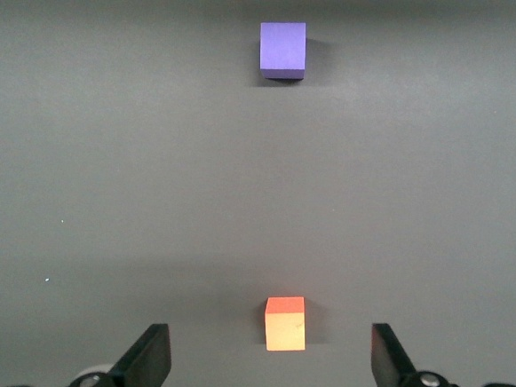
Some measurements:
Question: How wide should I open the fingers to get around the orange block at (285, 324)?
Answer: roughly 0.062m

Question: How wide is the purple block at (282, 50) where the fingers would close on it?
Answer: I'd estimate 0.063m.

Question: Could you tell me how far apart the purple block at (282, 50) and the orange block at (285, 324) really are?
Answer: Just about 0.400m.

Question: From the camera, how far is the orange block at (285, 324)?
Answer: That's 0.532m.

